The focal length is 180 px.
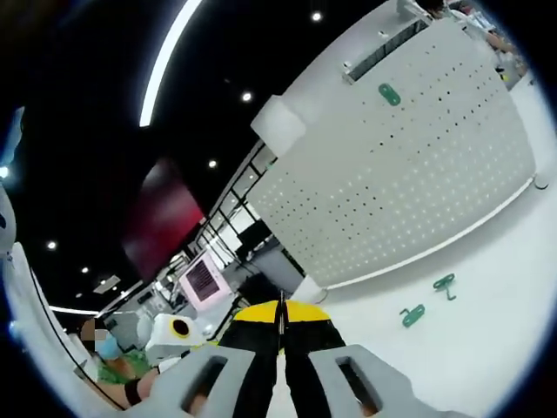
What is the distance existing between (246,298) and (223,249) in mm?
3538

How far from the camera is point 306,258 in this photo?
0.509 metres

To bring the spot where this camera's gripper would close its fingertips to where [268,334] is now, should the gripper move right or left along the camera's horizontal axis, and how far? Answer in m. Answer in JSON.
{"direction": "left", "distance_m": 0.017}

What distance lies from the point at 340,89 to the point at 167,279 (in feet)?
20.707

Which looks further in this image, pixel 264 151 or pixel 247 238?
pixel 264 151

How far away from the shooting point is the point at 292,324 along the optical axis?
78mm

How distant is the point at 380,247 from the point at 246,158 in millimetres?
4181

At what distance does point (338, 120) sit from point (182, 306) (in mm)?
4743

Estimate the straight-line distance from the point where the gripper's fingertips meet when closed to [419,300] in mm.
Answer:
272

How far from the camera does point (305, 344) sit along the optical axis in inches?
2.38

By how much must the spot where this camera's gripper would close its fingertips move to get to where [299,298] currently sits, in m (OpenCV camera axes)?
(0.052, 0.234, 0.467)

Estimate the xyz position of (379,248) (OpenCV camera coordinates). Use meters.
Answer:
(0.224, 0.076, 0.373)

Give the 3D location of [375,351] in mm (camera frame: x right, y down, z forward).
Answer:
(154, 223, 210)

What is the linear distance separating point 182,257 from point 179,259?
0.409 ft

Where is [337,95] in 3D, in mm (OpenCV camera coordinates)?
(814, -1759, 2195)

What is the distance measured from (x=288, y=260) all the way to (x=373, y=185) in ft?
6.721

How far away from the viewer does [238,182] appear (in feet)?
15.135

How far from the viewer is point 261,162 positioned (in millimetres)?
3952

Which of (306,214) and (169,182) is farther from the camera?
(169,182)

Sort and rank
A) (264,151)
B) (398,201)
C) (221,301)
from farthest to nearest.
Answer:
(264,151) → (221,301) → (398,201)

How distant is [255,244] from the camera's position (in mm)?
2989

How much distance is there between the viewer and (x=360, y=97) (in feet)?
0.852

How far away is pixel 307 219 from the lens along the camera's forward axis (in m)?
0.446

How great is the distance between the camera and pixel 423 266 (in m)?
0.291

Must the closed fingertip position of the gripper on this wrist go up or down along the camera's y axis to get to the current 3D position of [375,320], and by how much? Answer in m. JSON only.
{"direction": "down", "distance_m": 0.146}

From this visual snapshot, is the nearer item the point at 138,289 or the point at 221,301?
the point at 221,301

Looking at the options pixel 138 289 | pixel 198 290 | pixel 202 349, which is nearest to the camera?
pixel 202 349
